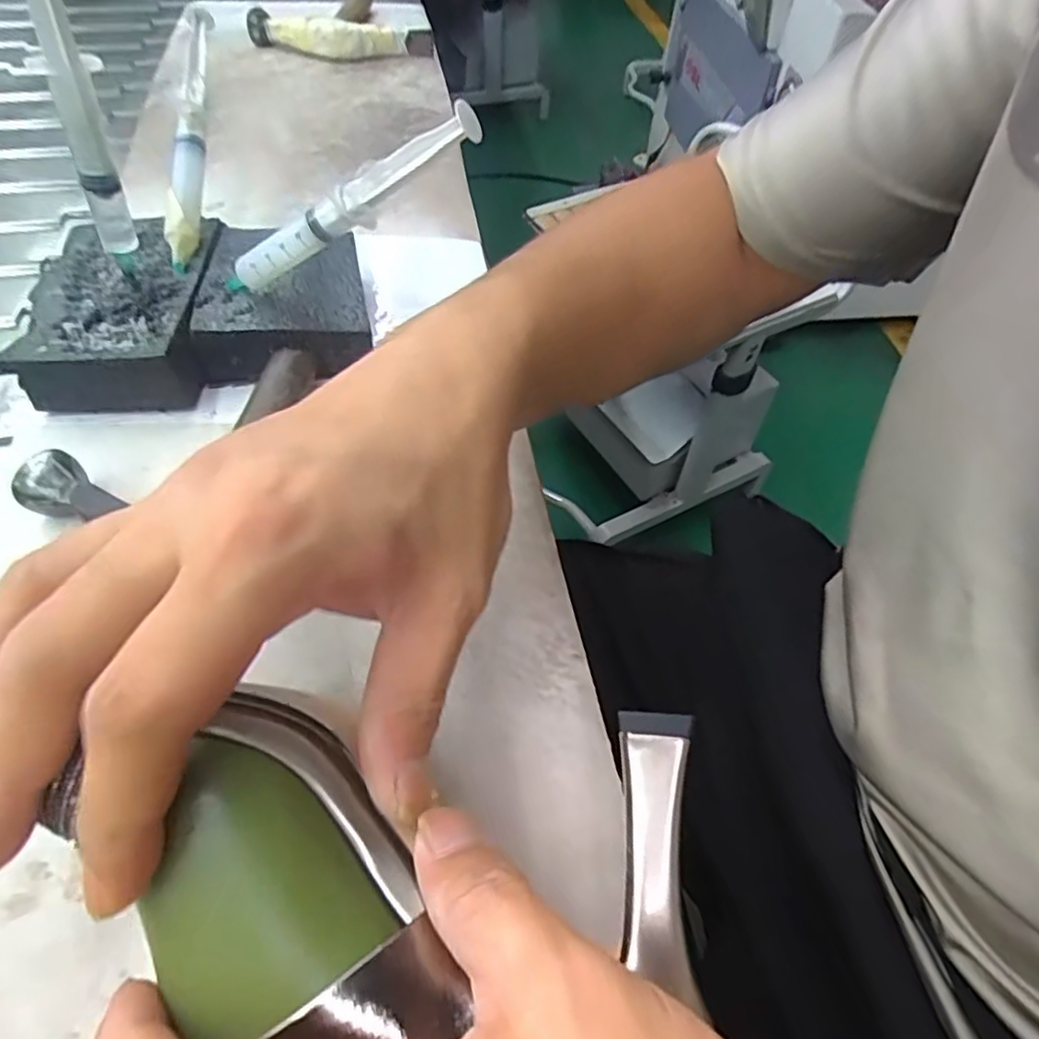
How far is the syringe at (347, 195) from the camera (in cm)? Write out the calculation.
Edge pixels: (233, 290), (476, 115)
Physical span ≈ 13.7 cm
Span in the image = √((476 − 233)² + (290 − 115)²) = 299 px
Focal length ≈ 650 px
Distance = focal length × physical span ÷ span in the image = 650 × 13.7 ÷ 299 = 29.8 cm
